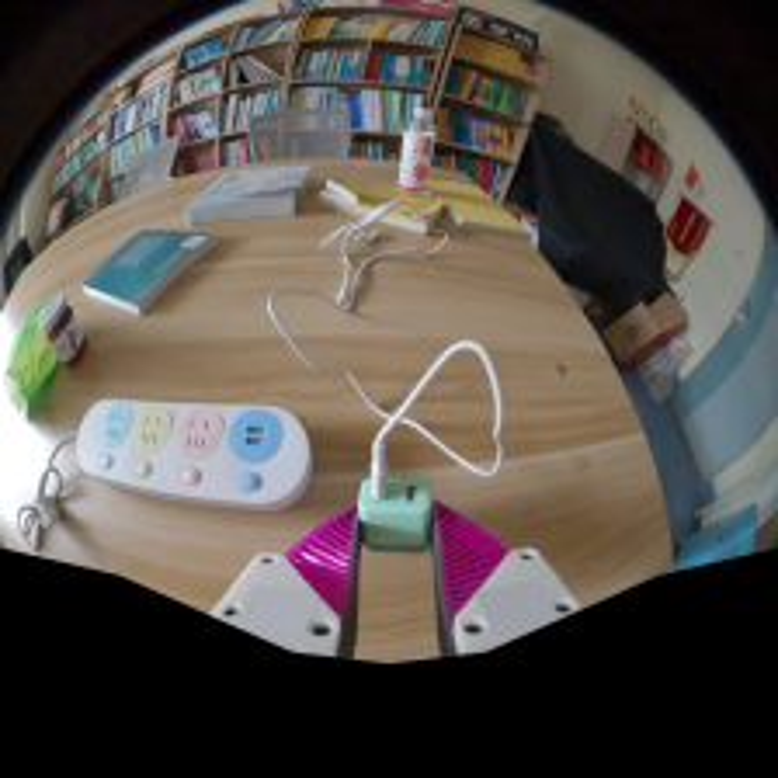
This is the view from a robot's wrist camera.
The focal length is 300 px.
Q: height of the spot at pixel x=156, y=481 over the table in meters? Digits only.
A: 0.032
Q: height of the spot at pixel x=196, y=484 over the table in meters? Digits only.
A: 0.032
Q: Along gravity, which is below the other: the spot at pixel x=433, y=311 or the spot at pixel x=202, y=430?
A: spot at pixel x=433, y=311
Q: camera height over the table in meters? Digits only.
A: 0.225
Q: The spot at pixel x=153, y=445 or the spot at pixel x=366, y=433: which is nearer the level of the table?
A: spot at pixel x=366, y=433
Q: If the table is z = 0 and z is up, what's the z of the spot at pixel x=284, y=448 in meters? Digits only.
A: 0.032
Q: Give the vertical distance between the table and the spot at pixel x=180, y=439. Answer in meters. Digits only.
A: 0.032
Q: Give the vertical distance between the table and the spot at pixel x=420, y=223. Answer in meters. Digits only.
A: 0.018
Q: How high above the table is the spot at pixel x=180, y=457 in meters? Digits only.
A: 0.032
